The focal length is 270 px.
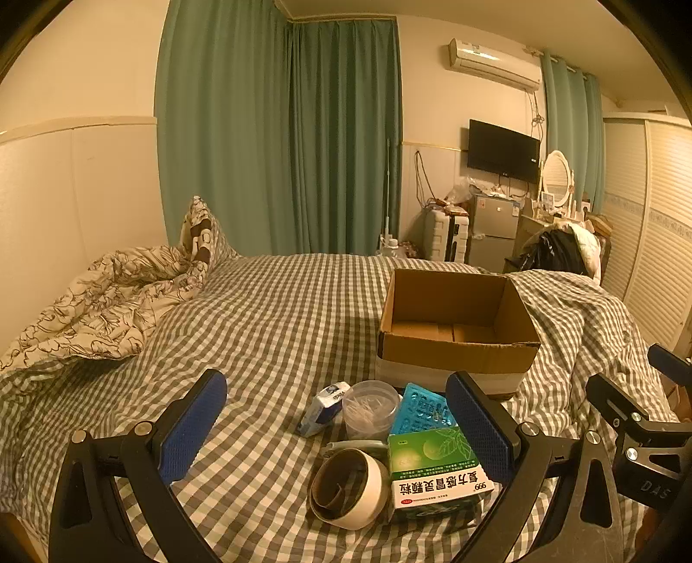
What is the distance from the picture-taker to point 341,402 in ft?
0.941

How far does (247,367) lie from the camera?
15.02 inches

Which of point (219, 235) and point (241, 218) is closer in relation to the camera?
point (219, 235)

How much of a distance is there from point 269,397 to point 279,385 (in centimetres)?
2.7

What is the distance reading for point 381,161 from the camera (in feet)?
6.715

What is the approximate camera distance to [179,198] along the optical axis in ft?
2.766

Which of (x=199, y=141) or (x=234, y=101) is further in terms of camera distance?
(x=234, y=101)

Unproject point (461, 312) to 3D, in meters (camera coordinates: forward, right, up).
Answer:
(0.463, 0.235, -0.030)

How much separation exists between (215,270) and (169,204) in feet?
1.078

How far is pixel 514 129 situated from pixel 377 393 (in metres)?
2.566

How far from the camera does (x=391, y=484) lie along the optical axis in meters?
0.192

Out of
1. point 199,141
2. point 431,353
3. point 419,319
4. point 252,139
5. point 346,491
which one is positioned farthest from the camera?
point 252,139

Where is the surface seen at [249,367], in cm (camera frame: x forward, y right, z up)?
(38.4, -13.4, -10.8)

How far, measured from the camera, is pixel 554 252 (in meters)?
1.052

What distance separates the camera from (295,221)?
7.553 feet

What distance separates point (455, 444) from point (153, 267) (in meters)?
0.698

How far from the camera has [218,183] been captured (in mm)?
1083

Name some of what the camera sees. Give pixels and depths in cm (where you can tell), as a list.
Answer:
- clear round tub [371, 409]
- crumpled floral quilt [100, 303]
- teal blister tray [422, 412]: 26.3 cm
- bed stand green curtains [281, 139]: 182.5 cm
- small fridge [493, 230]: 171.8 cm
